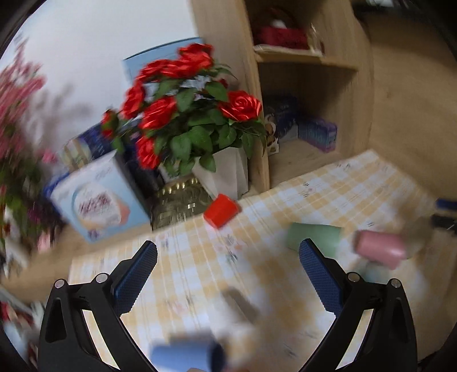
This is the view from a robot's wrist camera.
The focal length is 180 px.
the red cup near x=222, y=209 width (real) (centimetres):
7
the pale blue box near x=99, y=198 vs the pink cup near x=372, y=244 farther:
pale blue box
